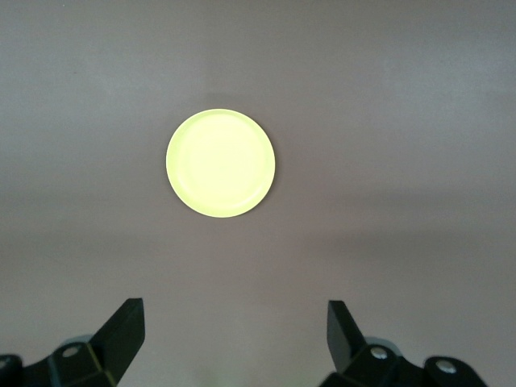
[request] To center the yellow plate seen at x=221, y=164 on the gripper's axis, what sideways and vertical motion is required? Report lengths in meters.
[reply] Go 0.052 meters left and 0.067 meters up.
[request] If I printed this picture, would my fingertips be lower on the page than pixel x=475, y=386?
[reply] No.
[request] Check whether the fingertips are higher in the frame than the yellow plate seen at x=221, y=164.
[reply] No.
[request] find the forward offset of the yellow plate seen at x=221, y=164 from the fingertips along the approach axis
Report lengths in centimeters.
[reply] Around 38.8 centimeters to go.
